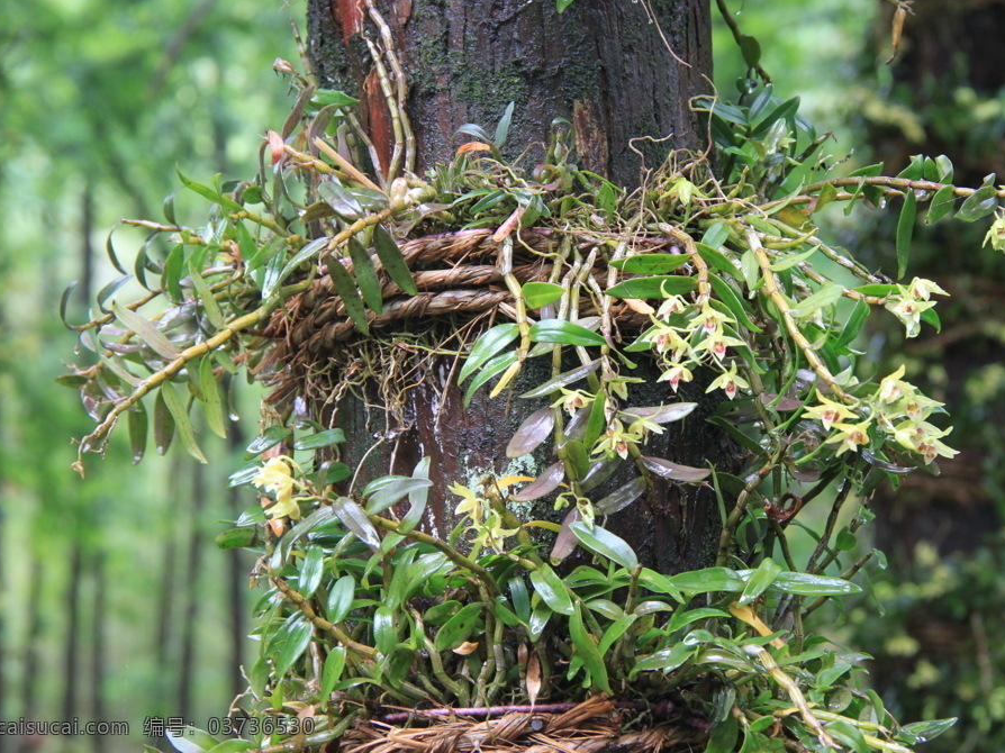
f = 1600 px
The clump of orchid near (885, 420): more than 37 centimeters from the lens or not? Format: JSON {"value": true}
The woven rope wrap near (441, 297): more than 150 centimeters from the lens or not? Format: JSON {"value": false}
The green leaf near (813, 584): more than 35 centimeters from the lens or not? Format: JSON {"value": true}
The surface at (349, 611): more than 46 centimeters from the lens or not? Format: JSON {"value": true}
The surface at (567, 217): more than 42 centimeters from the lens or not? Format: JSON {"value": true}
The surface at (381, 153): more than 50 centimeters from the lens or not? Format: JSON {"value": true}
